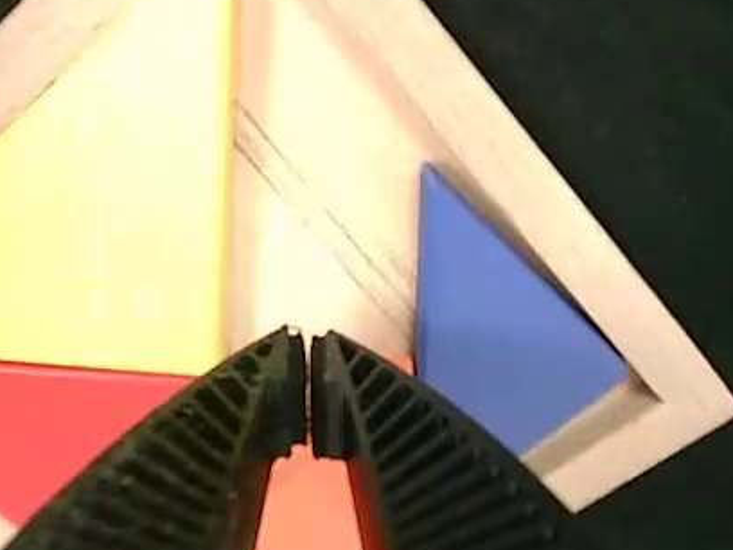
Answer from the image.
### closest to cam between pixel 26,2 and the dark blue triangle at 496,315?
pixel 26,2

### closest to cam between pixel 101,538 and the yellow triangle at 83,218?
pixel 101,538

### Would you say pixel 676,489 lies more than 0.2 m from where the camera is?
no

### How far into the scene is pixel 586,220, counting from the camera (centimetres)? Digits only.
12.5

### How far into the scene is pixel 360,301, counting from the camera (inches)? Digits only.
5.4

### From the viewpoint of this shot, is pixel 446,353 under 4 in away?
no

